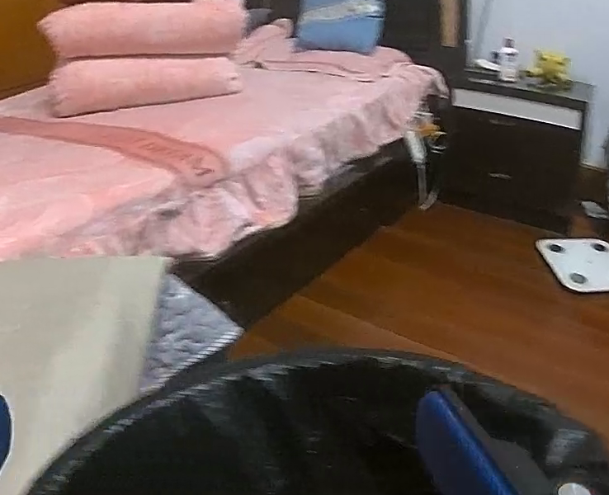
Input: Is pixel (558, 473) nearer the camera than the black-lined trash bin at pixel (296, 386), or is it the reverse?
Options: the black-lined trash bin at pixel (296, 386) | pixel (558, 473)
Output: pixel (558, 473)
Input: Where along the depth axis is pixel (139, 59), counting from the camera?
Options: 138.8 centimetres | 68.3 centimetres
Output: 138.8 centimetres
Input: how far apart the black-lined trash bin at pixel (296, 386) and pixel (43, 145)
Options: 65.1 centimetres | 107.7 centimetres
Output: 107.7 centimetres
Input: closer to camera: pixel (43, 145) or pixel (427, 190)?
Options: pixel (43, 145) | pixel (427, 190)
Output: pixel (43, 145)
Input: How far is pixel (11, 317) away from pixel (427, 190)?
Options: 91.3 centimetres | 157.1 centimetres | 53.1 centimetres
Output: 157.1 centimetres
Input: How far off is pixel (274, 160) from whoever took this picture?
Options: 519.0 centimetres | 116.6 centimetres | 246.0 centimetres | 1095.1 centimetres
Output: 116.6 centimetres
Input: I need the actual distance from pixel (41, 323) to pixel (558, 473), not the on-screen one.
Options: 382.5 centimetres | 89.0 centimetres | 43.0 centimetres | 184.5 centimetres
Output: 43.0 centimetres
